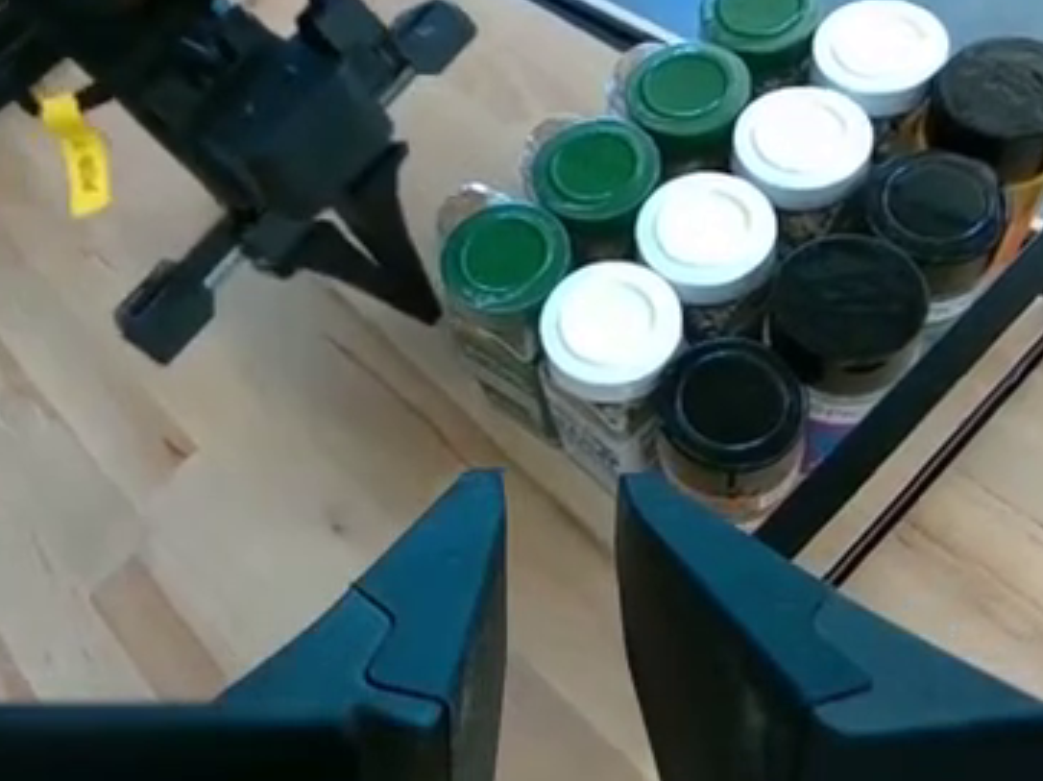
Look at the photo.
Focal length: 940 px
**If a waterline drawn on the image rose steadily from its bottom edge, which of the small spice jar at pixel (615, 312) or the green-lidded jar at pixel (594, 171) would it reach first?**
The small spice jar

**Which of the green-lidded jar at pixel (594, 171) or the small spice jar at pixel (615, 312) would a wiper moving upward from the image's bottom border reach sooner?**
The small spice jar

